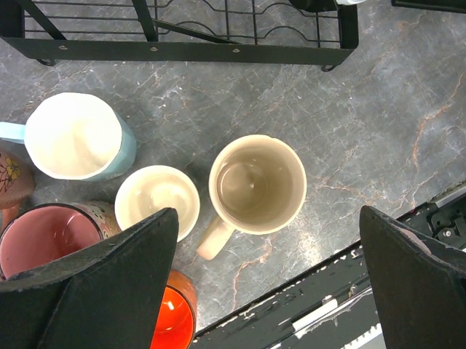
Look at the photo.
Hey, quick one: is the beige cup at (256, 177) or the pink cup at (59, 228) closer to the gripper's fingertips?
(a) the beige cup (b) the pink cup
(a) the beige cup
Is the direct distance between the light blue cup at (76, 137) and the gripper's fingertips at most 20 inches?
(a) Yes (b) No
(a) Yes
